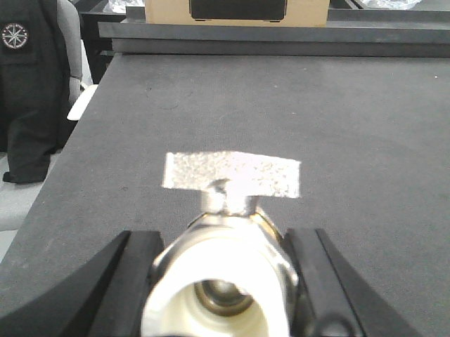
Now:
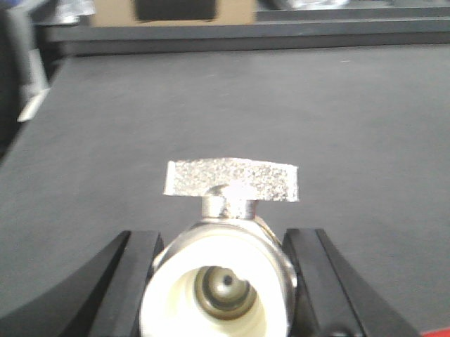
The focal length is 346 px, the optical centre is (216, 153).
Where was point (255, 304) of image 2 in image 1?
moved
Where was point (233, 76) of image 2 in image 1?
[302, 87]
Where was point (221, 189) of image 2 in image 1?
moved
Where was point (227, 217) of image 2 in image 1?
moved
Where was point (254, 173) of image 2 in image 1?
moved
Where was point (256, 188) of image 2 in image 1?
moved
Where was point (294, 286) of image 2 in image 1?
moved
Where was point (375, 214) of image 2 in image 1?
out of view
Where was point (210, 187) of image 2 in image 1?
moved
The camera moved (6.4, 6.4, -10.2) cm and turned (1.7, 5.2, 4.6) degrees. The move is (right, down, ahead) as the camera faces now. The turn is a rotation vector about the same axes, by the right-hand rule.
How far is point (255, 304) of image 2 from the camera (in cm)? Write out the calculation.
Same point in image 1: it moved, so can't triangulate
Estimated depth ≈ 10.4 cm
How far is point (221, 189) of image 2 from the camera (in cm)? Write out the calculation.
Same point in image 1: it moved, so can't triangulate
Estimated depth ≈ 11.9 cm
